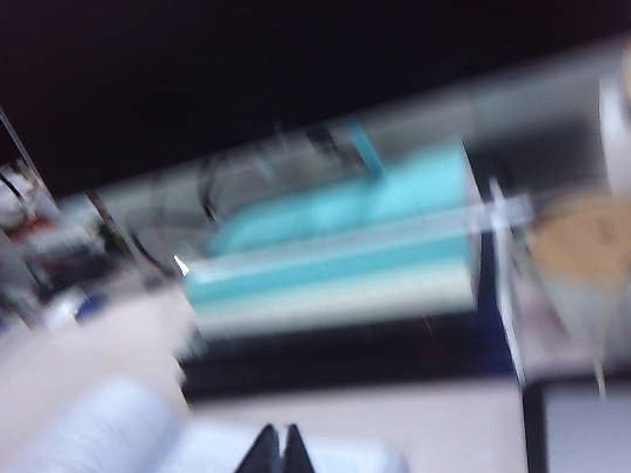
[INFO] point (220,345) or point (434,402) farther away: Point (220,345).
[INFO] camera-to-point (382,286) distance: 0.425 m.
[INFO] depth of point (198,84): 0.444 m.
[INFO] point (10,147) z-depth: 0.799 m.
[INFO] point (220,345) / point (198,84) distance: 0.226 m.
